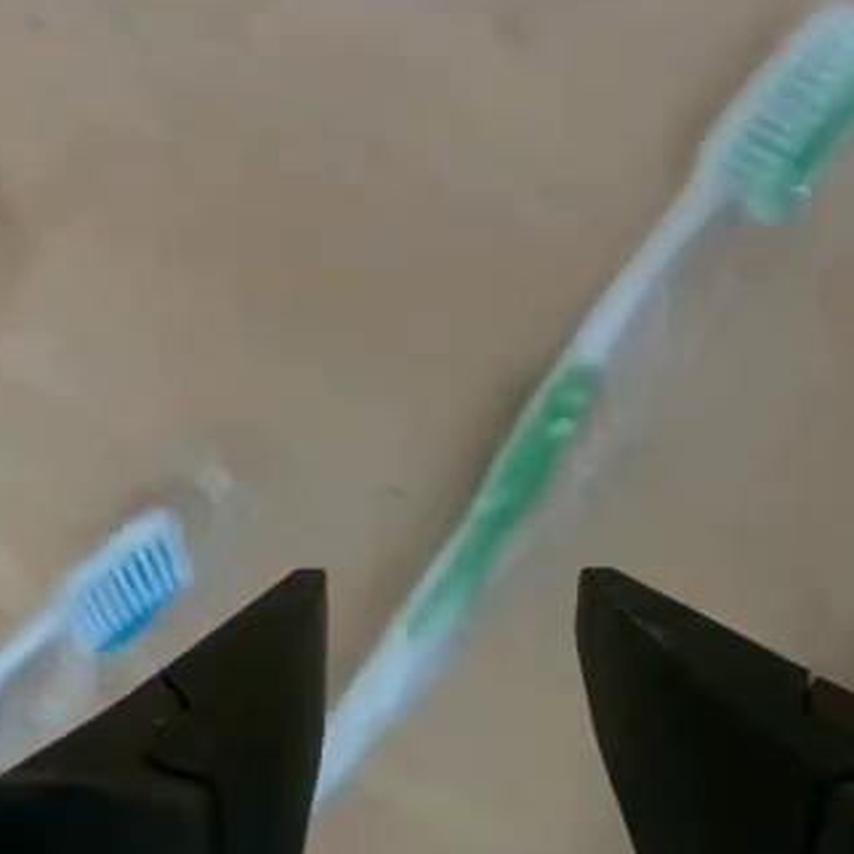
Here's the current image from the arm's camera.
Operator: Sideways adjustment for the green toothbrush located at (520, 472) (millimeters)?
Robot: 20 mm right.
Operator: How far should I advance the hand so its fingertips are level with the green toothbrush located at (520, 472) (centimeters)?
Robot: About 6.4 cm.
